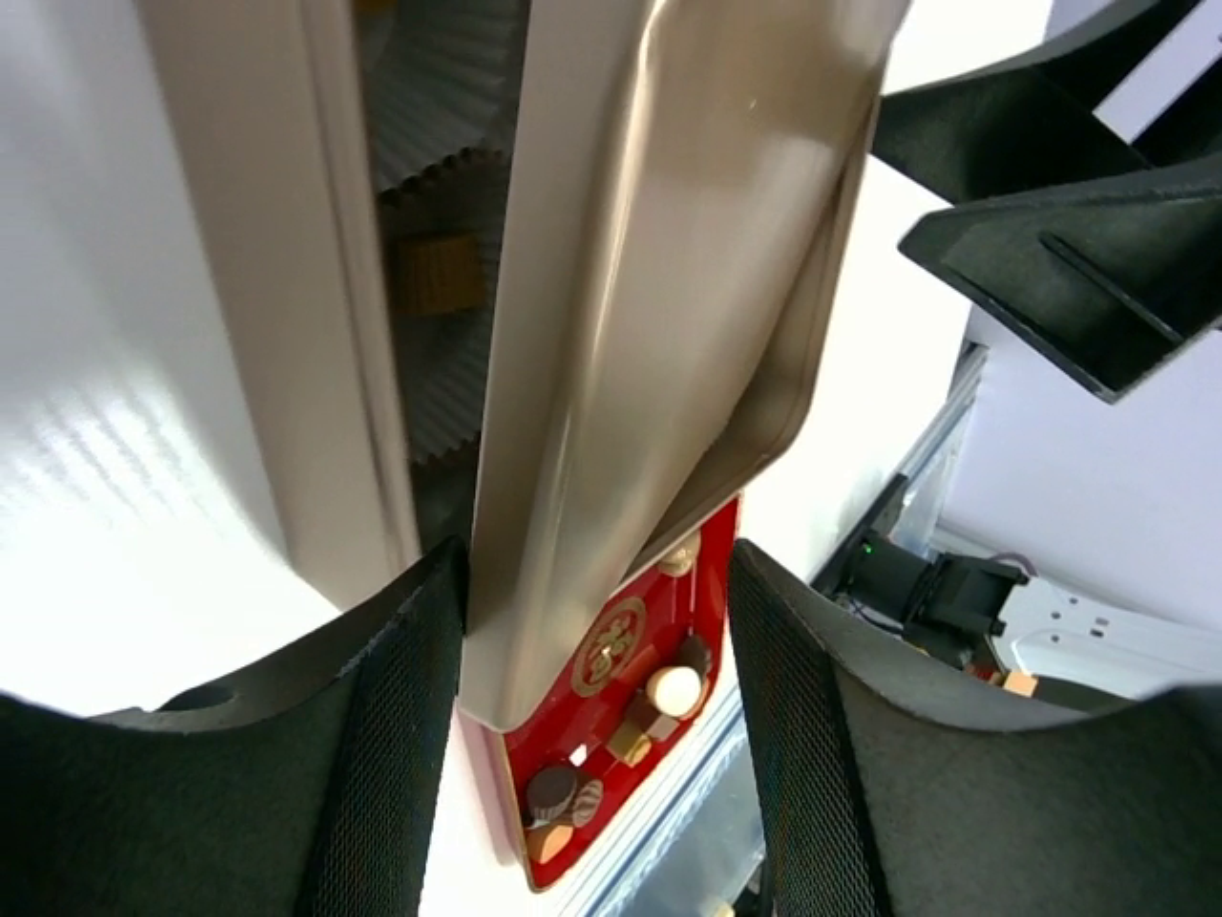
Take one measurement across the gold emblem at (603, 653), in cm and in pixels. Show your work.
Actual size: about 5.3 cm
Edges: (577, 692), (640, 601)
Size in the image = sqrt((640 - 577)^2 + (692 - 601)^2) = 111 px
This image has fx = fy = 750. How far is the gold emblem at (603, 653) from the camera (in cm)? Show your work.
Depth = focal length * actual size / size in the image = 750 * 5.3 / 111 = 35.8 cm
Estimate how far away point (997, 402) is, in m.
0.84
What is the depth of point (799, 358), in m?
0.27
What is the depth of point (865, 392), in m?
0.53
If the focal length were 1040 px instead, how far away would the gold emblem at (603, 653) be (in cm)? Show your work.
Depth = focal length * actual size / size in the image = 1040 * 5.3 / 111 = 49.7 cm
